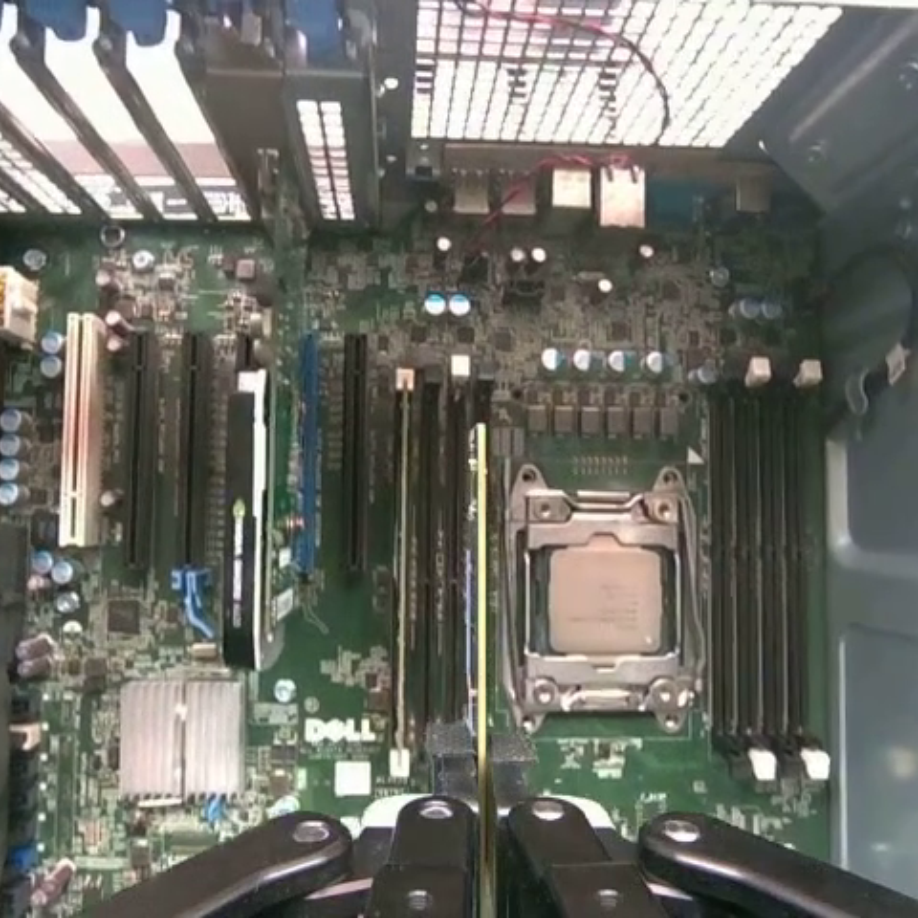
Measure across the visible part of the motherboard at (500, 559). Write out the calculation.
True size ≈ 30.1 cm
Opposite edges: (33, 571), (819, 552)
Size in the image = √((819 − 33)² + (571 − 552)²) = 786 px
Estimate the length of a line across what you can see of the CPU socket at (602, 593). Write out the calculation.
True size ≈ 8.4 cm
Opposite edges: (601, 713), (604, 491)
Size in the image = √((604 − 601)² + (713 − 491)²) = 222 px
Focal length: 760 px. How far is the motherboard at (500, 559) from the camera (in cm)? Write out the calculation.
Distance from the camera = focal length × true size ÷ size in the image = 760 × 30.1 ÷ 786 = 29.1 cm
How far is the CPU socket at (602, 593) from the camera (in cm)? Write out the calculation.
Distance from the camera = focal length × true size ÷ size in the image = 760 × 8.4 ÷ 222 = 28.8 cm
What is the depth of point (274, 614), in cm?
22.7
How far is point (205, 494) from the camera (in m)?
0.286
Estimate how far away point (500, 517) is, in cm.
29.0
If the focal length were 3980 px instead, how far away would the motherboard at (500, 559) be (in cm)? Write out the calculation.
Distance from the camera = focal length × true size ÷ size in the image = 3980 × 30.1 ÷ 786 = 152.4 cm
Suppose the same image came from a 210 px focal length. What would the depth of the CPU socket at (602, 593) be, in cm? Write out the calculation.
Distance from the camera = focal length × true size ÷ size in the image = 210 × 8.4 ÷ 222 = 7.9 cm
